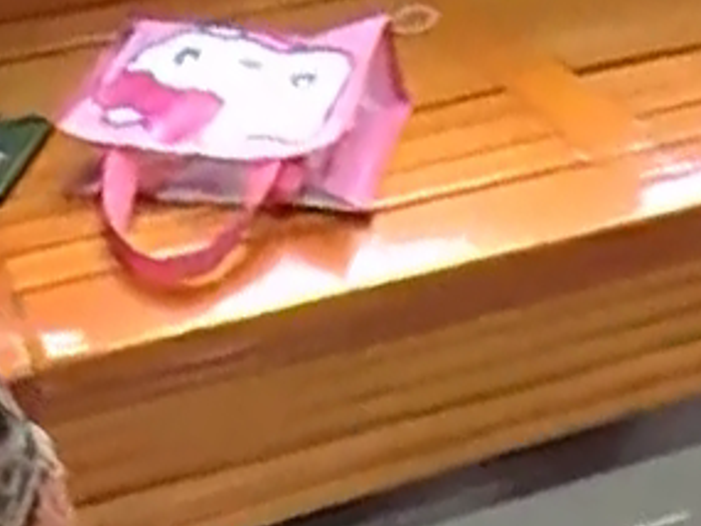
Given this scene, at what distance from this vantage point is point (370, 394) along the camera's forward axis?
41.46 inches

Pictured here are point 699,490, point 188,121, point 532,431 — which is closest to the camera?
point 188,121

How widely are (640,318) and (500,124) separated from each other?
8.28 inches

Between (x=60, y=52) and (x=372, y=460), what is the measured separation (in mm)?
459

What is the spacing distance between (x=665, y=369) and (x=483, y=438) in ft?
0.619

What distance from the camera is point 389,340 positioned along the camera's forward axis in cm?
103.6

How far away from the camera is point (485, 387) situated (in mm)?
1076

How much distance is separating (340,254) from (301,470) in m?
0.187

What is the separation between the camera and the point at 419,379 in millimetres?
1051

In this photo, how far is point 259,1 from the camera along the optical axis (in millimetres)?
1386

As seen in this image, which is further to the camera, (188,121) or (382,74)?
(382,74)

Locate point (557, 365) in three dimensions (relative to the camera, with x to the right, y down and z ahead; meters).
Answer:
(0.165, 0.081, 1.101)

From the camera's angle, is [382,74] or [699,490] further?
[699,490]

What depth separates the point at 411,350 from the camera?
1.037 meters

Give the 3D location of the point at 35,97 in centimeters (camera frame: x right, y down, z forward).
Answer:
(-27.2, -14.3, 118.7)

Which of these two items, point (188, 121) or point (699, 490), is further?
point (699, 490)

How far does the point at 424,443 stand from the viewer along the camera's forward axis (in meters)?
1.083

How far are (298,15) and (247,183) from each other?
37.0 cm

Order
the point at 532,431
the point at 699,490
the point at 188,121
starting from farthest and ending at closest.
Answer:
1. the point at 699,490
2. the point at 532,431
3. the point at 188,121

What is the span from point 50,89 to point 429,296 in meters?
0.386

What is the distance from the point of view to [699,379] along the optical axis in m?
1.194

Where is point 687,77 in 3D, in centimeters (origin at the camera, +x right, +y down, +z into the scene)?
(30.8, -17.0, 126.8)

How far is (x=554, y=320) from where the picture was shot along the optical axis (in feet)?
3.543
